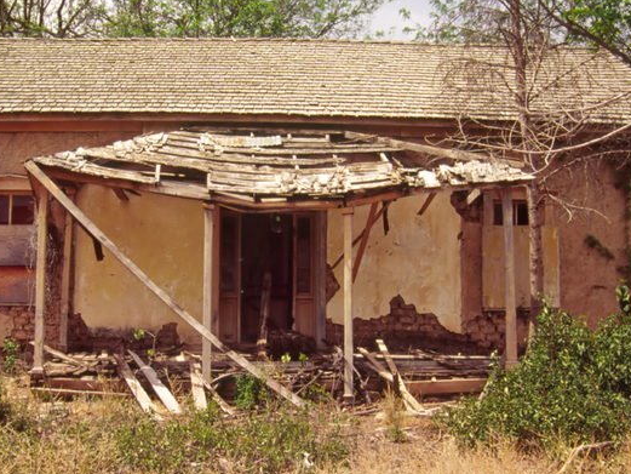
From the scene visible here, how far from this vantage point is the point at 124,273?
849 centimetres

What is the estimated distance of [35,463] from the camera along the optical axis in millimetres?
4273

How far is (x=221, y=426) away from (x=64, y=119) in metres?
5.46

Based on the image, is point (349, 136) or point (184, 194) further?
point (349, 136)

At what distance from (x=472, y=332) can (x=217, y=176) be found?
4.65 meters

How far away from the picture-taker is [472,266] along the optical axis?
8.94m

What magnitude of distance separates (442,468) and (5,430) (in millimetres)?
3812

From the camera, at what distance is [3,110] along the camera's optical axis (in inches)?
325

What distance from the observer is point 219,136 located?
808 cm

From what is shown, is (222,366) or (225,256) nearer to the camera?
(222,366)

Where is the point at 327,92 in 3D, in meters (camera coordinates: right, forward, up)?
(0.18, 9.45, 2.28)

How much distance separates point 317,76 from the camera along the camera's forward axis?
397 inches

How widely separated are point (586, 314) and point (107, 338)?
7131 mm

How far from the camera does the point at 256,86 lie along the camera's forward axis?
9.54m

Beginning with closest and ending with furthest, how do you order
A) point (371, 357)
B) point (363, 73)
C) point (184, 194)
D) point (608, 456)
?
point (608, 456) < point (184, 194) < point (371, 357) < point (363, 73)

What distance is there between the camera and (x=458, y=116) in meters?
8.63

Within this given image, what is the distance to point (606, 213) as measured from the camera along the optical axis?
30.0ft

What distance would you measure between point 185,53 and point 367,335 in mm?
6190

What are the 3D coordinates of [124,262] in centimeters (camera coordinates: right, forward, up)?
(-216, 650, -29)

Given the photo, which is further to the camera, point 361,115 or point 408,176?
point 361,115

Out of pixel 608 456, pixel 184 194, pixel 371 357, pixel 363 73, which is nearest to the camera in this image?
pixel 608 456

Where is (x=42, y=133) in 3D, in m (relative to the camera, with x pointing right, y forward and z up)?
(-4.05, 8.55, 1.53)

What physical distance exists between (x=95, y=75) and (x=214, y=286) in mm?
4346
